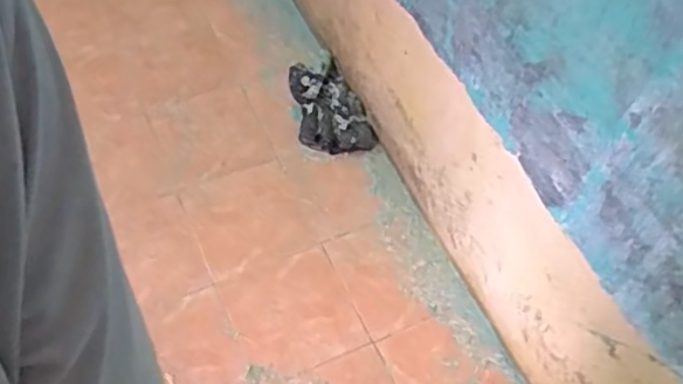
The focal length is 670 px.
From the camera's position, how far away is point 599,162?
1.136 meters

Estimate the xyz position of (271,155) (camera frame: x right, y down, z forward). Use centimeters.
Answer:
(-19.6, -10.4, 189.6)

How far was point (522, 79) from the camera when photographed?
1.268 m

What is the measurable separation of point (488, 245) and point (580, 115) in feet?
1.671

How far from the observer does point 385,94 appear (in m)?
1.803

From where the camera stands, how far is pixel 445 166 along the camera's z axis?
164.2cm

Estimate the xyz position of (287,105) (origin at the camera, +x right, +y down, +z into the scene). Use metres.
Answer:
(-0.163, -0.258, 2.019)

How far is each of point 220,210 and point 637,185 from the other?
3.501ft

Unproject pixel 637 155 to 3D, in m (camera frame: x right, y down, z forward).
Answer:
(0.461, -0.057, 1.057)

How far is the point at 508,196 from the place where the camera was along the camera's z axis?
1428 millimetres

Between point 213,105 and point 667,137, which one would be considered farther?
point 213,105

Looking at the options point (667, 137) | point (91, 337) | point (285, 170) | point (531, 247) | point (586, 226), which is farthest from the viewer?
point (285, 170)

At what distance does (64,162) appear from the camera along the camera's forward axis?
276 mm

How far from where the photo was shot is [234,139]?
1904mm

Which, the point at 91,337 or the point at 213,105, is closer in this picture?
the point at 91,337

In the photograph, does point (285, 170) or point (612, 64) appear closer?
point (612, 64)

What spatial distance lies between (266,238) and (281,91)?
488 millimetres

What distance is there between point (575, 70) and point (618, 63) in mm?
101

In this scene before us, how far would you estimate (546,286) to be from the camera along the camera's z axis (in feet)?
4.599

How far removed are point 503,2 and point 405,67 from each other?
0.453 m

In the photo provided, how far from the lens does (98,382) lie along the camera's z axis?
29.2 cm

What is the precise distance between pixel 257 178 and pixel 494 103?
738 mm

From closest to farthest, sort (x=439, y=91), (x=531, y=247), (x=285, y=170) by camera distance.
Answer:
(x=531, y=247) < (x=439, y=91) < (x=285, y=170)
